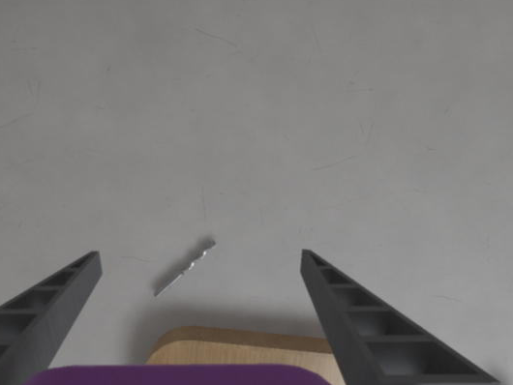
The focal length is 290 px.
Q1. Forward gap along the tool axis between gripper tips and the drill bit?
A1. 84 millimetres

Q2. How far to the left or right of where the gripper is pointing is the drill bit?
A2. 22 millimetres to the left

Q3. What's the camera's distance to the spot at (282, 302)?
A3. 251 millimetres

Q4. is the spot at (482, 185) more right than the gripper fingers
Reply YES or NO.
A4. YES

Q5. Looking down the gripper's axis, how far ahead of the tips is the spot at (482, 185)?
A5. 97 millimetres

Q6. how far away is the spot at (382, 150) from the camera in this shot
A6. 233 millimetres

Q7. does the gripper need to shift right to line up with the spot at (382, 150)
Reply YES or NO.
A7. YES

